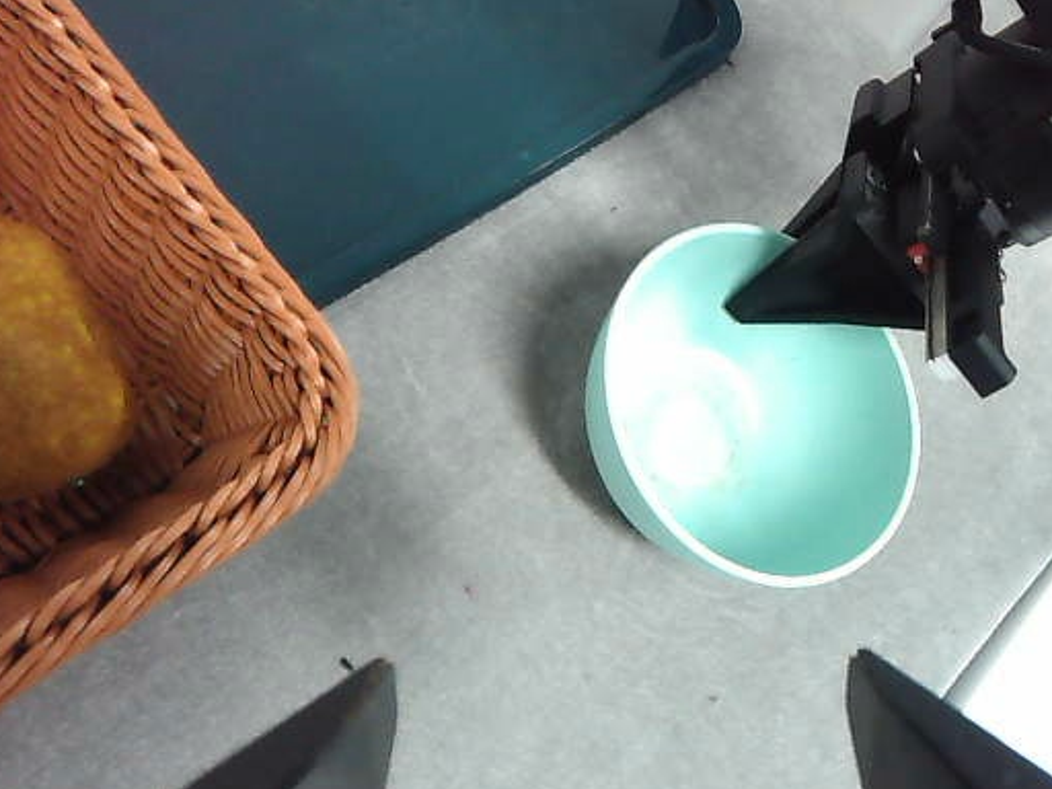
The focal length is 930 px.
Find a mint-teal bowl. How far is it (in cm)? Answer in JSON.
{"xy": [775, 426], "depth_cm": 36.4}
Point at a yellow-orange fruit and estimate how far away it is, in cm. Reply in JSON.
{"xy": [25, 364], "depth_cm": 22.1}
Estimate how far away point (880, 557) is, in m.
0.367
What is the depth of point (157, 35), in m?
0.314
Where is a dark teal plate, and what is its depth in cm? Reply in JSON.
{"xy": [407, 87], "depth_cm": 34.3}
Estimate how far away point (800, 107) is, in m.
0.421
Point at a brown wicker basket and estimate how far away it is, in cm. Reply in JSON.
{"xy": [222, 418], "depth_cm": 26.2}
